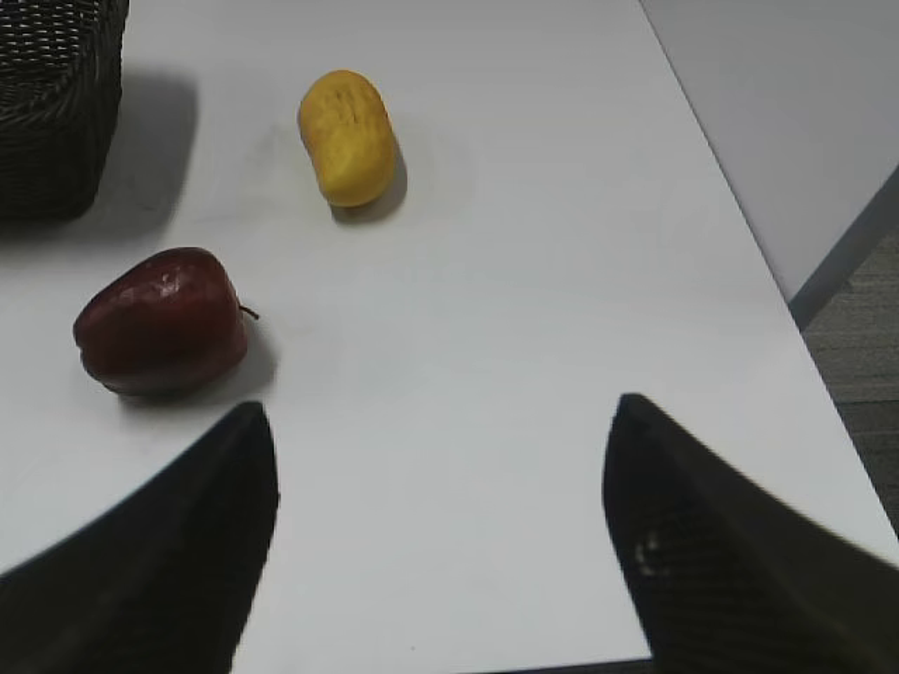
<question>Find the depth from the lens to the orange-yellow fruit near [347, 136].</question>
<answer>46.3 cm</answer>
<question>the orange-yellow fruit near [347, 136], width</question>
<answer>5.9 cm</answer>
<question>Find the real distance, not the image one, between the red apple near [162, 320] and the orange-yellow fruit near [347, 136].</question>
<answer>18.3 cm</answer>
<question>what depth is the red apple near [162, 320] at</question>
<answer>34.9 cm</answer>
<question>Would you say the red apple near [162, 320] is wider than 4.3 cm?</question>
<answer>yes</answer>
